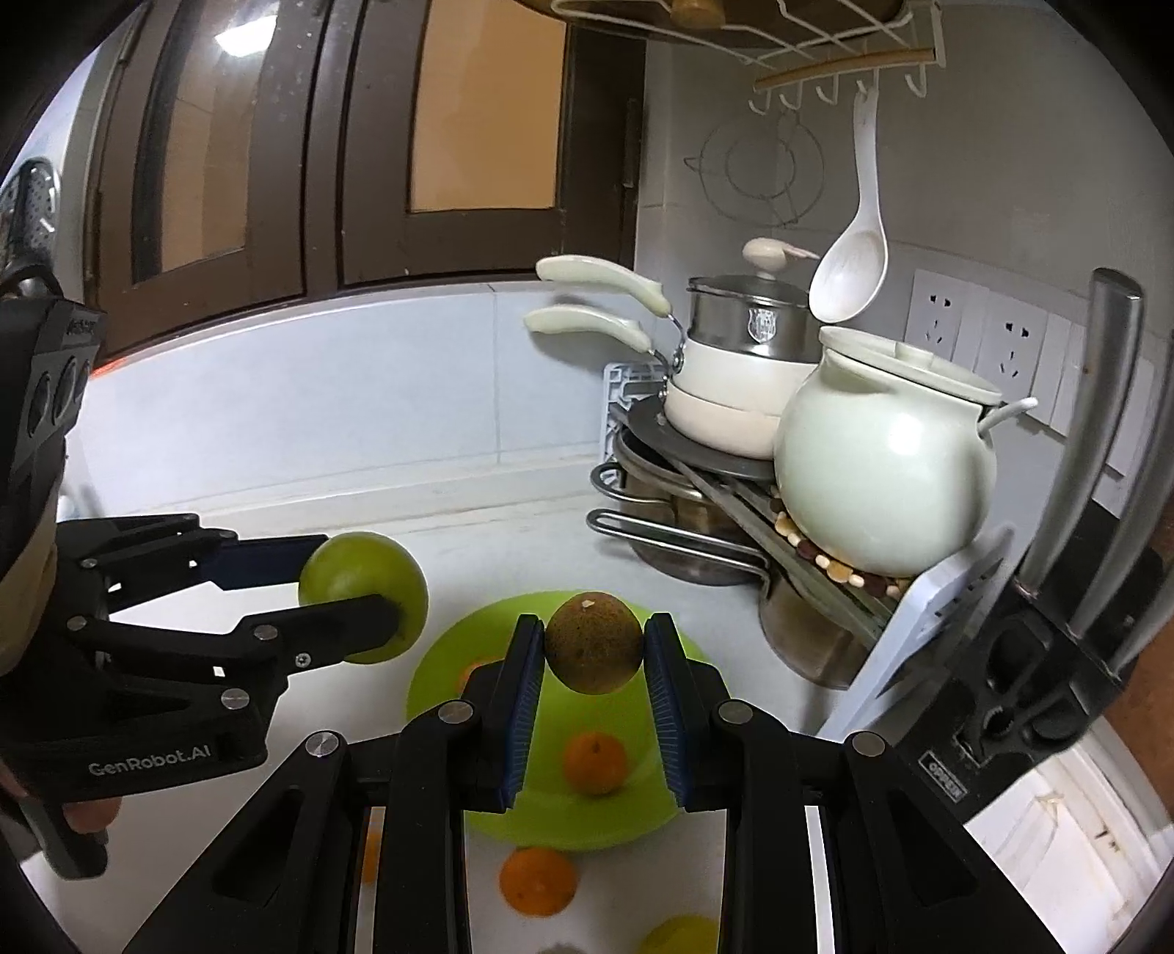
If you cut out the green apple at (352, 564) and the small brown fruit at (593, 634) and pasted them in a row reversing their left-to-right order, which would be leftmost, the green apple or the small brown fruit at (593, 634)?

The small brown fruit

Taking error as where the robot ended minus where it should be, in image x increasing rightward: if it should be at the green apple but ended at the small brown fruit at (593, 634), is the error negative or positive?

Positive

